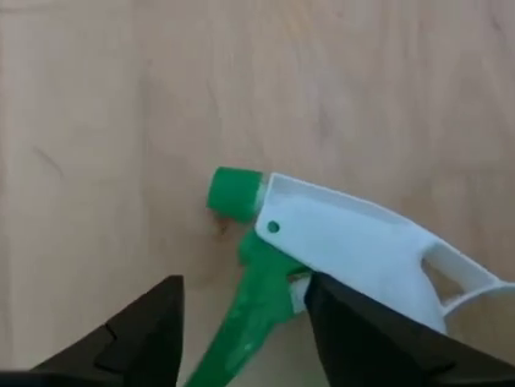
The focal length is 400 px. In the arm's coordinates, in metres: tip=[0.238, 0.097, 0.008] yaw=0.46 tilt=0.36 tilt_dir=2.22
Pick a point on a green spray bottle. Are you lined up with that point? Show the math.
Green spray bottle: at (341, 265)
Spot straight below the gripper: (245, 289)
Error right in the image ~ 0.025 m
Error up in the image ~ 0.008 m
Image right, in the arm's axes = (cos(yaw), sin(yaw)) = (cos(0.46), sin(0.46)) = (0.896, 0.444)
Image up, in the arm's axes = (-sin(yaw), cos(yaw)) = (-0.444, 0.896)
Move = error right * image right + error up * image up = 0.025 * (0.896, 0.444) + 0.008 * (-0.444, 0.896) = (0.019, 0.018) m
Goal = tip + move = (0.238, 0.097) + (0.019, 0.018) = (0.257, 0.115) m
Length of the move = sqrt(0.019**2 + 0.018**2) = 0.026 m
Lined up (within 0.02 m)? 0.026 >= 0.02, so no
